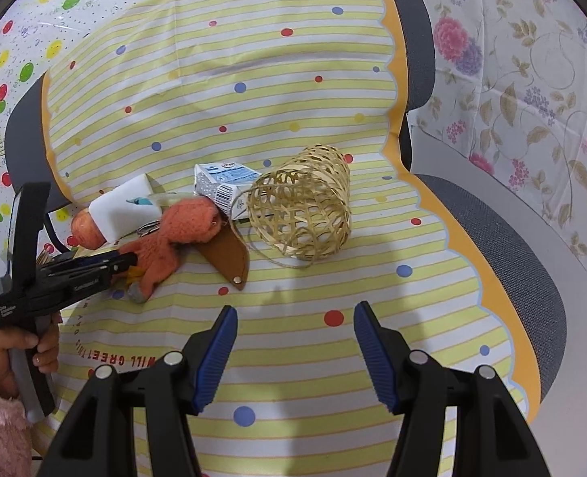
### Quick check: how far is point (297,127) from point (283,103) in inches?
Best guess: 1.6 in.

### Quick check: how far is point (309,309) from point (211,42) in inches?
Best guess: 12.9 in.

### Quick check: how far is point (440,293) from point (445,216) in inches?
Best guess: 4.3 in.

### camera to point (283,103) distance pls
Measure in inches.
11.4 in from the camera.

